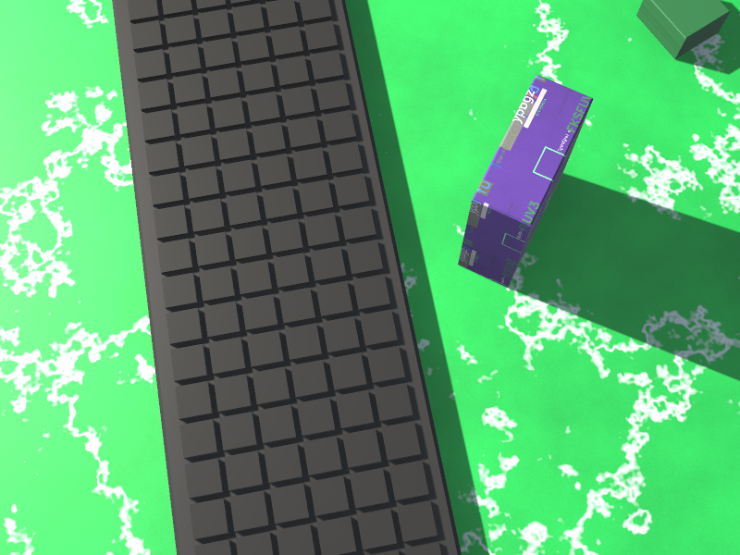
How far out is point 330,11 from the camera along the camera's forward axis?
0.54 metres

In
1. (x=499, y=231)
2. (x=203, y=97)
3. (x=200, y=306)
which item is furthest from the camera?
(x=203, y=97)

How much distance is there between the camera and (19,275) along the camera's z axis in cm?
50.6

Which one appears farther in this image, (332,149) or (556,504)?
(332,149)

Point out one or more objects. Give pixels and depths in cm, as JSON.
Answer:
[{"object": "box", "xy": [522, 179], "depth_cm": 42.6}]

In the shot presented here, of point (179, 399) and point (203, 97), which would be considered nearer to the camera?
point (179, 399)

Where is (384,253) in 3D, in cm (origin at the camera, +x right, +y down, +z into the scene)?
(0.7, -1.2, 49.2)

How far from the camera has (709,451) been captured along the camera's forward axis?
1.546 ft

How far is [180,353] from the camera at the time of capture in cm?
47.3

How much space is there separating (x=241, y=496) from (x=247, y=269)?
113mm

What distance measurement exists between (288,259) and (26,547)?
187 mm

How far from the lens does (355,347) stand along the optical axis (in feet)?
1.55

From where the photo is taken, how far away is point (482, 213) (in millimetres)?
432

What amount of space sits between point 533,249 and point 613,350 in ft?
0.22

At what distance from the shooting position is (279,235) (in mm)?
493

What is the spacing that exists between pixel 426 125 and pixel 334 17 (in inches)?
3.18

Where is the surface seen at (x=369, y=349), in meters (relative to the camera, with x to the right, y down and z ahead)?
(0.000, 0.035, 0.476)

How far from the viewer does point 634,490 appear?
18.33 inches
